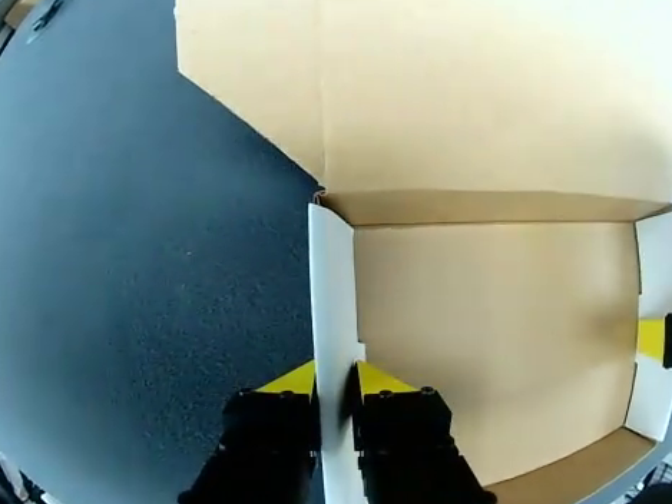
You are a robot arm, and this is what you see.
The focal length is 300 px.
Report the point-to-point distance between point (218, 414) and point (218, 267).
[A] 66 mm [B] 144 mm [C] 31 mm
[A] 66 mm
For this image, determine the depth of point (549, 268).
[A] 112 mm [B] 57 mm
[A] 112 mm
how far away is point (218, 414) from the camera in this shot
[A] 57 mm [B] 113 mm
[B] 113 mm
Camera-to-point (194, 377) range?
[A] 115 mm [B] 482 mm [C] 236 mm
[A] 115 mm
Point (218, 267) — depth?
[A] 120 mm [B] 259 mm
[A] 120 mm
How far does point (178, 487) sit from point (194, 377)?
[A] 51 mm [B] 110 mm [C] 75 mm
[C] 75 mm
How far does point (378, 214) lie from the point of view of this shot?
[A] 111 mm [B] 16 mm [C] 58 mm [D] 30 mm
[A] 111 mm
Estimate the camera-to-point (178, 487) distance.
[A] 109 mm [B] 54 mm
[A] 109 mm
